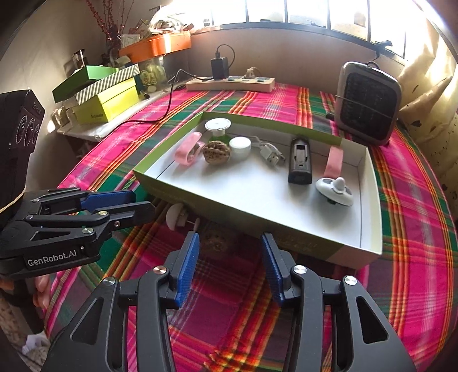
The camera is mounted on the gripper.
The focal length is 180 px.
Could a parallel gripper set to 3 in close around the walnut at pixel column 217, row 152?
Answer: Yes.
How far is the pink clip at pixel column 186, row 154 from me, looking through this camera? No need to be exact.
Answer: 8 in.
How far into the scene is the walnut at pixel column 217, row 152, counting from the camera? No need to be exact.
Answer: 8 in.
